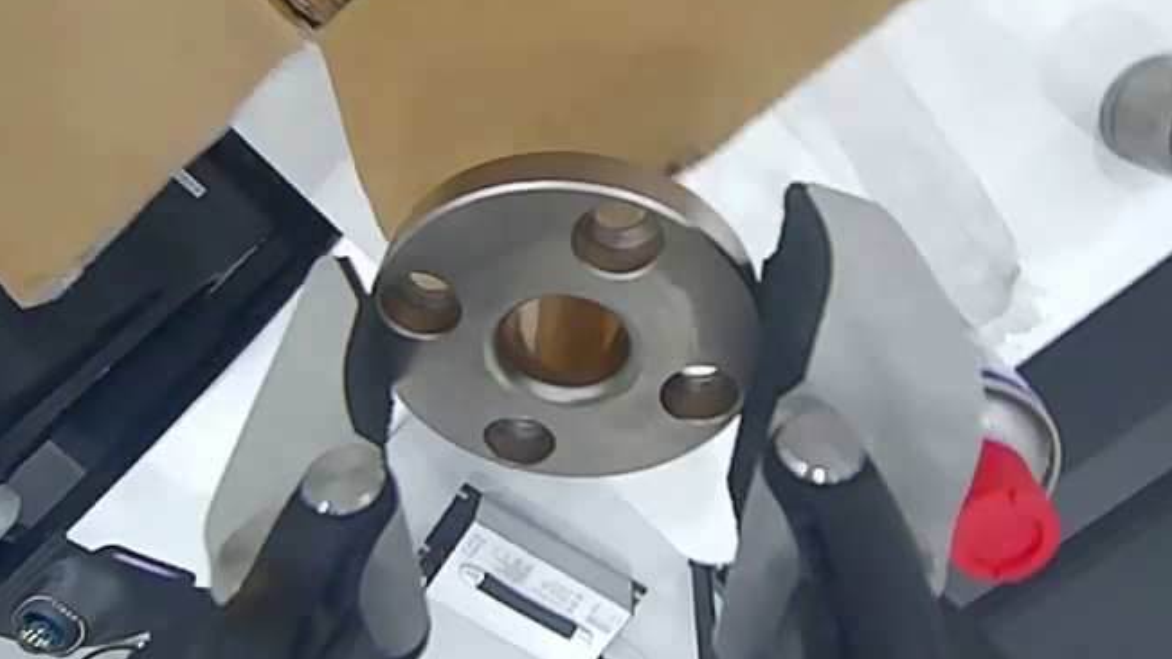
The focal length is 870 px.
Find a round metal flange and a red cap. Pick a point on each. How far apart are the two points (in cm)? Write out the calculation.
Round metal flange: at (567, 308), depth ≈ 12.6 cm
Red cap: at (1009, 526), depth ≈ 24.3 cm
Gap across the image ≈ 14.1 cm
Depth gap = 24.3 - 12.6 = 11.7 cm
Straight-line distance = √(gap across the image² + depth gap²) = √(14.1² + 11.7²) = 18.3 cm
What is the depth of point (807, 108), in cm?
39.9
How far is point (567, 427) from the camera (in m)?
0.131
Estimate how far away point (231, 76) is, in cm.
24.8
